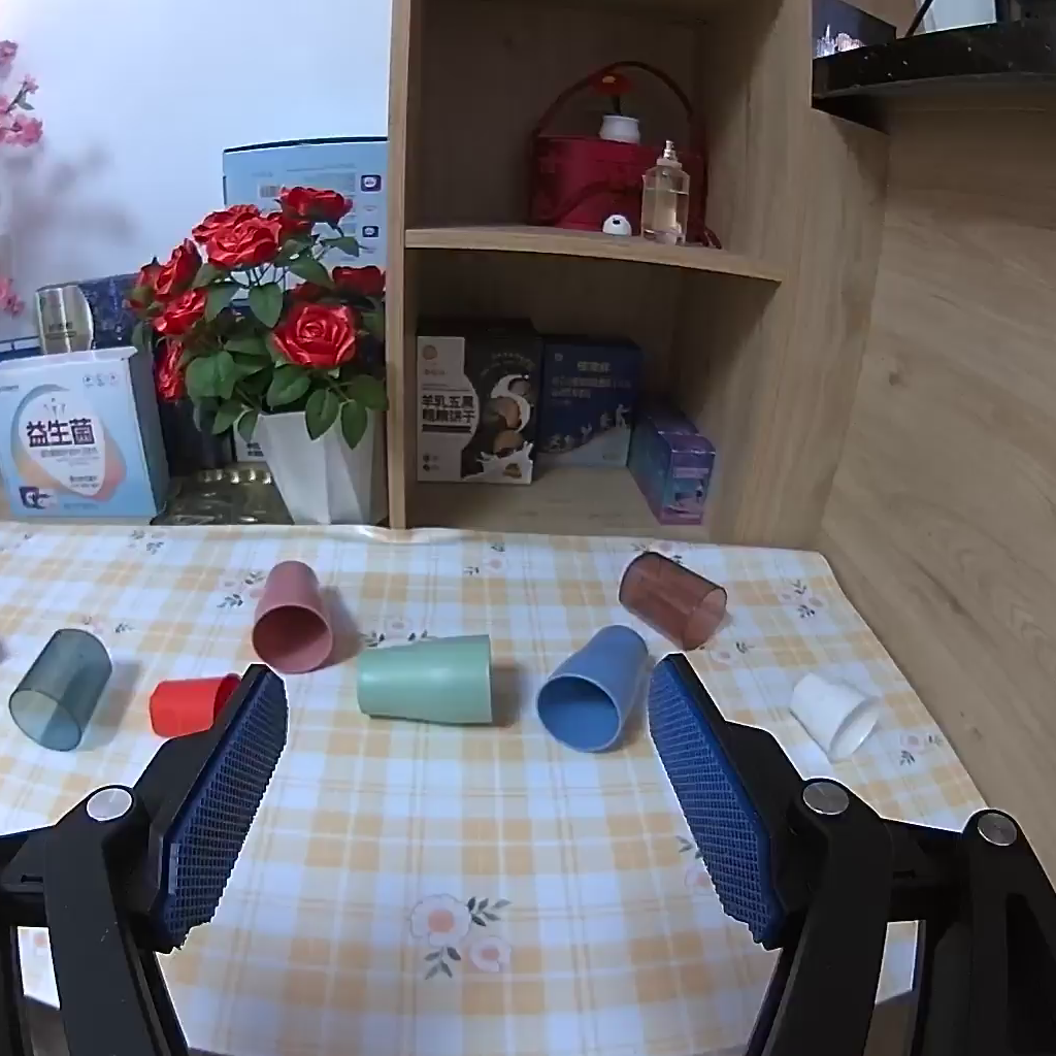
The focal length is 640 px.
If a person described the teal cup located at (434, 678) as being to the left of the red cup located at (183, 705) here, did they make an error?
yes
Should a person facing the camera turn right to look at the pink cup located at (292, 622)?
yes
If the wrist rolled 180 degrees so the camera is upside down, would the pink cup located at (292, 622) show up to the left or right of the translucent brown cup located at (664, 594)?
right
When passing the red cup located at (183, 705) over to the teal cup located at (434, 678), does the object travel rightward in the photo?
yes
